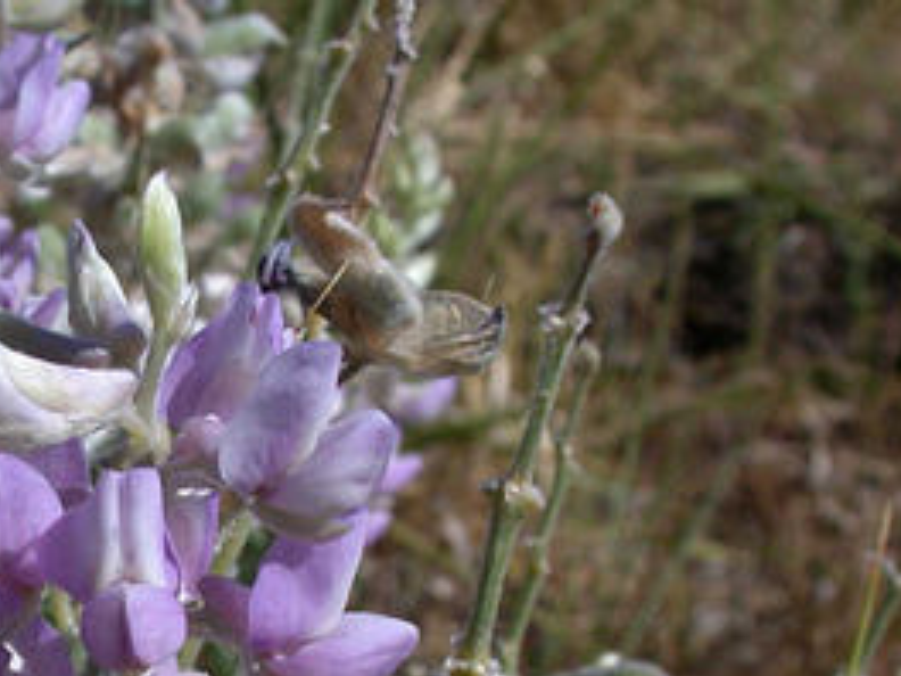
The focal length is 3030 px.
Q: How far apart, point to point, are the petal at (29, 394) and the purple flower at (308, 623)?
A: 3.0 cm
